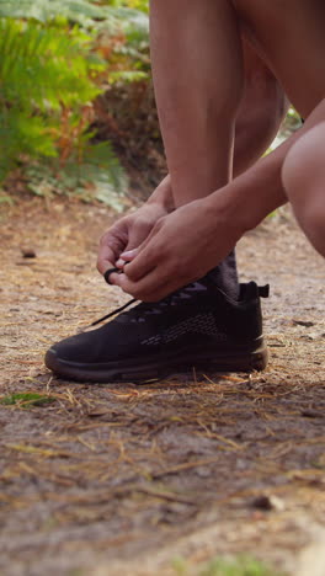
Estimate the camera's range to the shoe sole. Use metres. Leave out the unit. 1.35
Report the longest visible dimension of the shoe sole. Use metres. Leave out the unit. 0.29
Hey, how wide's the black training shoe (metres)? Leave out the unit. 0.10
Report the depth value at the black training shoe. Use metres. Leave out the unit. 1.36
Estimate the physical length of the black training shoe from the picture. Use metres. Leave out the unit. 0.29
